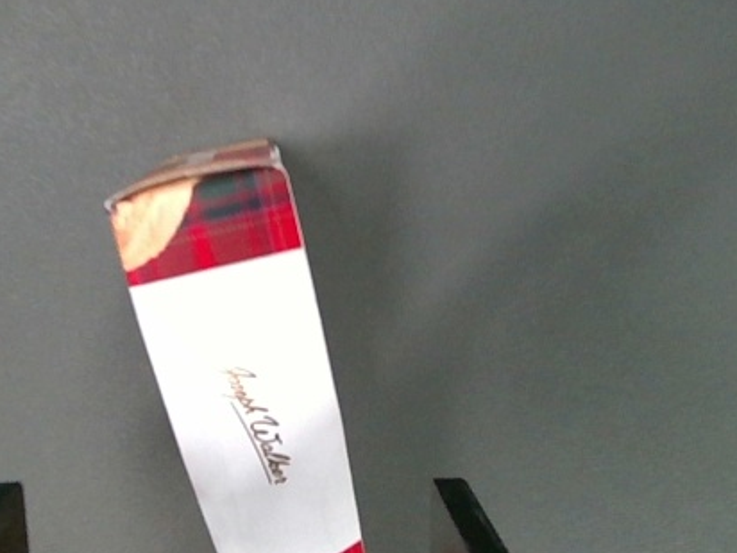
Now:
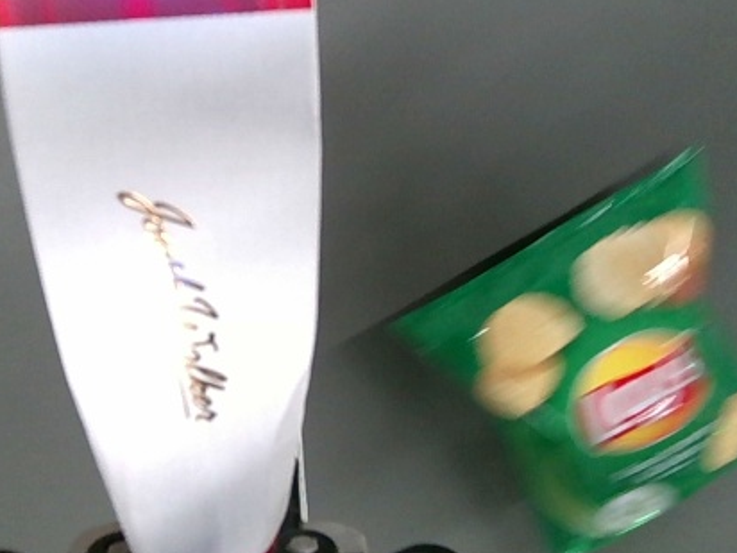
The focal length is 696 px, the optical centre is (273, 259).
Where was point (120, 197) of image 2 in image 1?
moved
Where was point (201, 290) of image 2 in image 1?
moved
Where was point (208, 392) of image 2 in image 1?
moved
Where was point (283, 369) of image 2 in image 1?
moved
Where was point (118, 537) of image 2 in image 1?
on the gripper
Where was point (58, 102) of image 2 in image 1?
moved
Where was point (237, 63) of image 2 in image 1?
moved
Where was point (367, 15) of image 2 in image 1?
out of view
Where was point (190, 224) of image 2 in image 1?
moved
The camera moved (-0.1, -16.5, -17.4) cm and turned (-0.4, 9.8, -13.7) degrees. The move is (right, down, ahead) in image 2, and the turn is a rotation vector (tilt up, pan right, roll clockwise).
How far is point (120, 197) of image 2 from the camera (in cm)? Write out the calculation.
In image 1: it moved, so can't triangulate
Estimated depth: about 8.9 cm
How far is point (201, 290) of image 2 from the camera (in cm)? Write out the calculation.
In image 1: it moved, so can't triangulate
Estimated depth: about 9.2 cm
